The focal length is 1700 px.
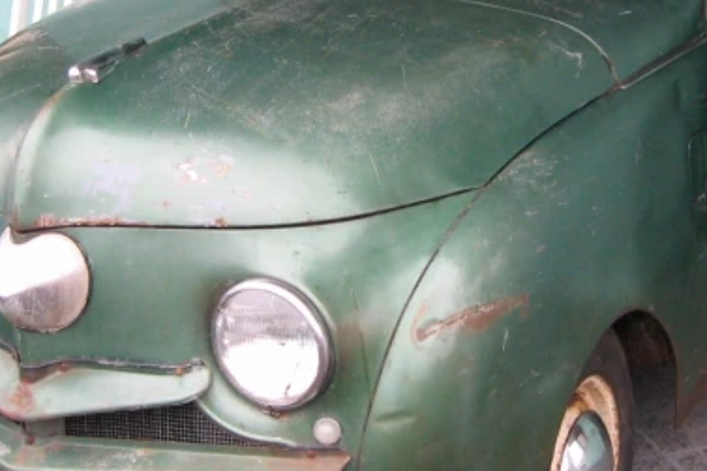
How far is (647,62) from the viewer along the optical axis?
11.9ft

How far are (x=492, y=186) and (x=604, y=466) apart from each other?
0.75 metres

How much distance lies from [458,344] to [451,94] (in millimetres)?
557

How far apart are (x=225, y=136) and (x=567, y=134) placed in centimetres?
69

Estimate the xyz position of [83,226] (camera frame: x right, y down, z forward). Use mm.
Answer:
(-492, -18, 3156)

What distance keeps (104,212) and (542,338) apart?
2.74ft

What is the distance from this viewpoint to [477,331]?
3.00 meters

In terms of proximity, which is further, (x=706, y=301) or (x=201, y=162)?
(x=706, y=301)

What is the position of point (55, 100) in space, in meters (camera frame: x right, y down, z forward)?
(-0.57, -0.26, 3.28)

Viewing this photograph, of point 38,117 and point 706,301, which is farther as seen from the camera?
point 706,301

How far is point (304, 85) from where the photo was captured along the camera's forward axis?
3.29 m

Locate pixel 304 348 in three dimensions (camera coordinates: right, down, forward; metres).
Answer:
(-0.08, 0.20, 2.99)

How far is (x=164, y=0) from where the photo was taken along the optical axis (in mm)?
3911

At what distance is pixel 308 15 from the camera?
364cm

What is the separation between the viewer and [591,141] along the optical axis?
11.1 feet

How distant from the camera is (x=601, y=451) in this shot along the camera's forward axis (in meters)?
3.54

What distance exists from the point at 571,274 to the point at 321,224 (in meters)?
0.52

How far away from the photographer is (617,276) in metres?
3.40

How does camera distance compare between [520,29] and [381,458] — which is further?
[520,29]

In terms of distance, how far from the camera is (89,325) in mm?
3167

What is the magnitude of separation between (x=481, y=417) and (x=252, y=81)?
80cm
